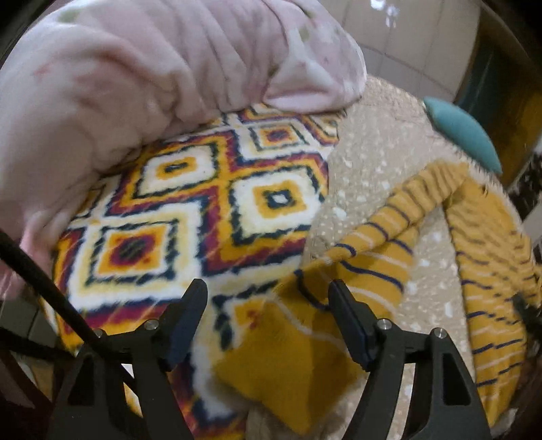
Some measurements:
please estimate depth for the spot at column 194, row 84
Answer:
approximately 7.8 inches
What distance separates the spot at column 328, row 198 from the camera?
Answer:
approximately 8.1 inches
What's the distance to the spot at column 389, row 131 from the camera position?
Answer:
approximately 14.5 inches
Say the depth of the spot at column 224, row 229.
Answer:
approximately 7.0 inches
